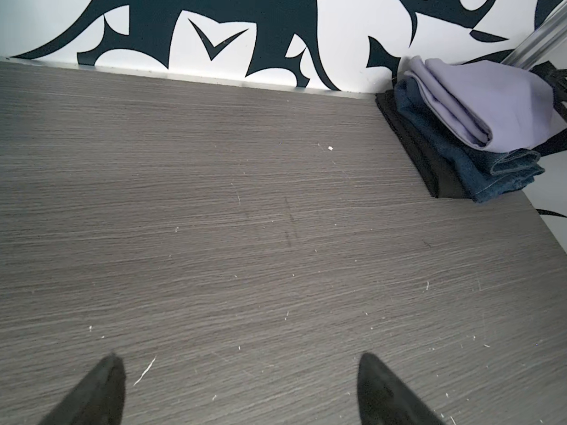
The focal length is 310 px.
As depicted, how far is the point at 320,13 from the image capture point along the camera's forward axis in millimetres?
448

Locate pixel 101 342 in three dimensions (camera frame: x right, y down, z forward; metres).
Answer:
(-0.151, 0.100, 0.238)

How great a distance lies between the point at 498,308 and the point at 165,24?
560 millimetres

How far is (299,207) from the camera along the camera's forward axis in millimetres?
395

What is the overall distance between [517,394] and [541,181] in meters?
0.428

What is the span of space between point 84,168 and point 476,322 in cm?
49.3

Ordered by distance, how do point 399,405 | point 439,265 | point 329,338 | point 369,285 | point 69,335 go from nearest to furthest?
point 399,405 → point 69,335 → point 329,338 → point 369,285 → point 439,265

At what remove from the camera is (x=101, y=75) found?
14.02 inches

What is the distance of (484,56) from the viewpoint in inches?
25.65

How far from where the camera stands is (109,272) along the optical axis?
263 mm

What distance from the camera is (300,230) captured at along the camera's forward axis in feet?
1.244

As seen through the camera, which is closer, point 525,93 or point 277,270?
point 277,270

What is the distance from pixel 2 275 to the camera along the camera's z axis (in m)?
0.225

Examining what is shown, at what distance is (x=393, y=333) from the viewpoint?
14.51 inches

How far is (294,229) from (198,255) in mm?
121

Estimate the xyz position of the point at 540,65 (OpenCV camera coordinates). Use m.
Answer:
(0.480, -0.263, 0.659)

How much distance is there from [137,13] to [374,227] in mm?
399

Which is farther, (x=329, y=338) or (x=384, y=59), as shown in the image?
(x=384, y=59)

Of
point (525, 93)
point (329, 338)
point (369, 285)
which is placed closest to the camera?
point (329, 338)

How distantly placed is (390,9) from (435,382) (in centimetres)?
47.2

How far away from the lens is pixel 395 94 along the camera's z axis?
564 millimetres

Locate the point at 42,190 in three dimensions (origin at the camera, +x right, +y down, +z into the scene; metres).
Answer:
(-0.234, -0.020, 0.266)

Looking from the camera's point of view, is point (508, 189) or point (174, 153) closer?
point (174, 153)
